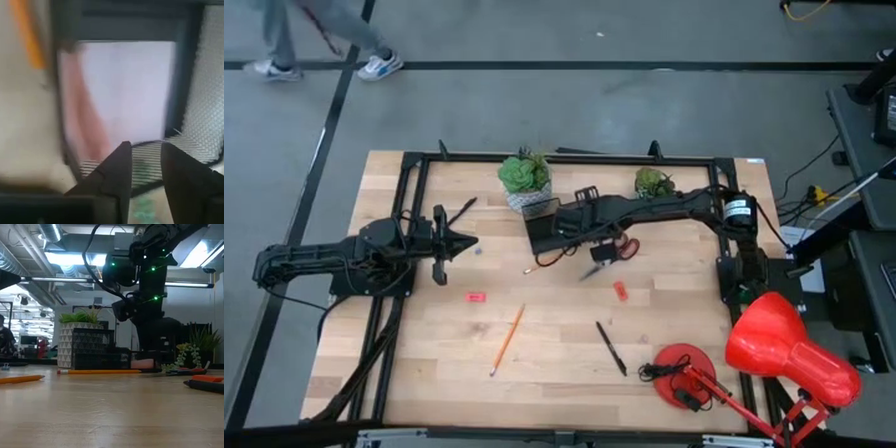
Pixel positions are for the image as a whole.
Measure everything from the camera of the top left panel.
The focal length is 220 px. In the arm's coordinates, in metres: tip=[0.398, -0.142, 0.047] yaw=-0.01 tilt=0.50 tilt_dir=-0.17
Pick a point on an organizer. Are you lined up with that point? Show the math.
Organizer: pixel (222, 87)
Going straight down, the gripper lands at: (101, 118)
Error right in the image ≈ 0.074 m
Error up in the image ≈ 0.021 m
Image right, in the arm's axes = (cos(yaw), sin(yaw)) = (cos(-0.01), sin(-0.01)) = (1.000, -0.010)
Image up, in the arm's axes = (-sin(yaw), cos(yaw)) = (0.010, 1.000)
Move = error right · image right + error up · image up = 0.074 · (1.000, -0.010) + 0.021 · (0.010, 1.000) = (0.074, 0.020) m
New position = tip + move = (0.398, -0.142) + (0.074, 0.020) = (0.472, -0.122) m
Distance to move = √(0.074² + 0.020²) = 0.077 m
Lined up (within 0.02 m)? 0.077 ≥ 0.02, so no
